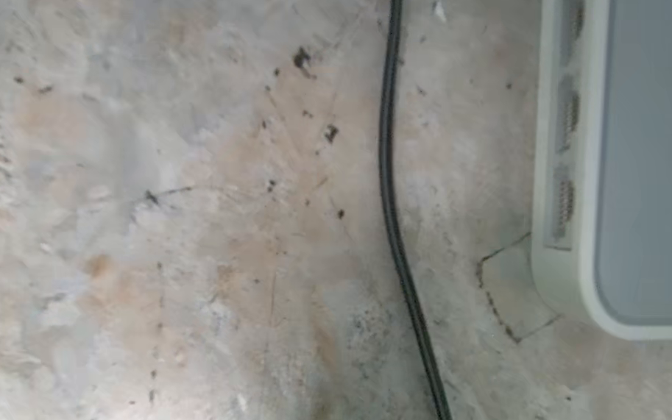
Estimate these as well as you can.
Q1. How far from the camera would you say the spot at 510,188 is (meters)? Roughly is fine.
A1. 0.10

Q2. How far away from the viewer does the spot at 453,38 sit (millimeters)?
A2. 104

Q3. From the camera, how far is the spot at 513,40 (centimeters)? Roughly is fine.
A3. 10

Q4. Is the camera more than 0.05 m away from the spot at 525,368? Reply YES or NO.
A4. YES

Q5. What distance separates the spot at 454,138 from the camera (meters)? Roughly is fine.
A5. 0.10

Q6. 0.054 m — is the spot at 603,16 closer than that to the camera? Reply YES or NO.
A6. NO

